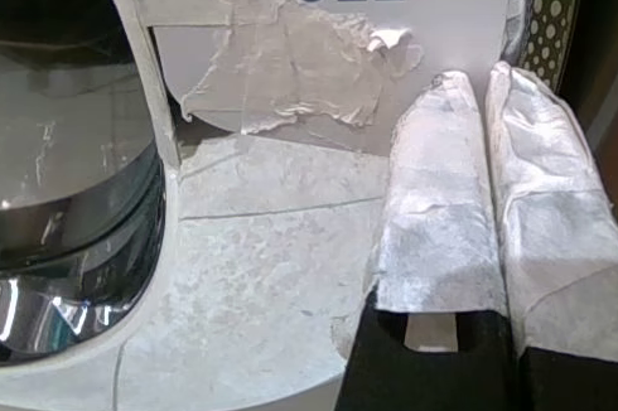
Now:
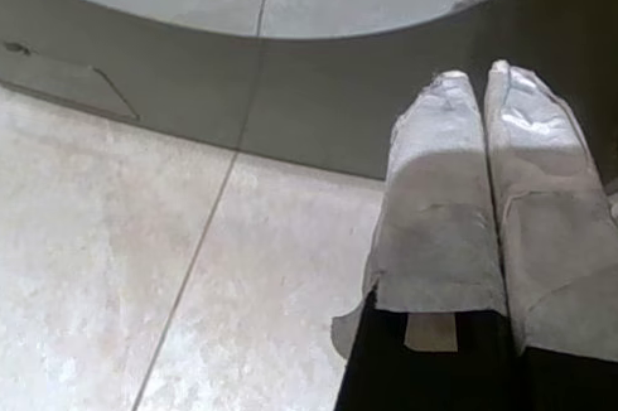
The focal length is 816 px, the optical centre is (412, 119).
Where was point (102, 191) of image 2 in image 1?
out of view
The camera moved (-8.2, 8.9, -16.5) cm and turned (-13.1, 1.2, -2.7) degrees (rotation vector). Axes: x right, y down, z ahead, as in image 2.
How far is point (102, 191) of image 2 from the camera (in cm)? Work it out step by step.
Match in image 1: out of view, so can't triangulate
Depth by eye ≈ 82.7 cm
